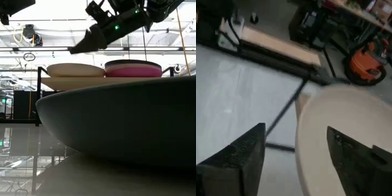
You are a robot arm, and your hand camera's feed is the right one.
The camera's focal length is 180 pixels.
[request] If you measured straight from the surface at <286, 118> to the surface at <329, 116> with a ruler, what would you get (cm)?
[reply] Somewhere around 18.1 cm.
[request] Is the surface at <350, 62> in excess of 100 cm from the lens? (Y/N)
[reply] Y
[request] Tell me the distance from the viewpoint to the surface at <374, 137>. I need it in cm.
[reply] Roughly 24.3 cm from the viewpoint.
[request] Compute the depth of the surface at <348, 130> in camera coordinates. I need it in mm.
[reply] Approximately 224 mm.
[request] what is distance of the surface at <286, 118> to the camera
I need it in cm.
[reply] Estimated at 38.2 cm.
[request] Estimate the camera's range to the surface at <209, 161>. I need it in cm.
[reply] 5.9 cm from the camera.
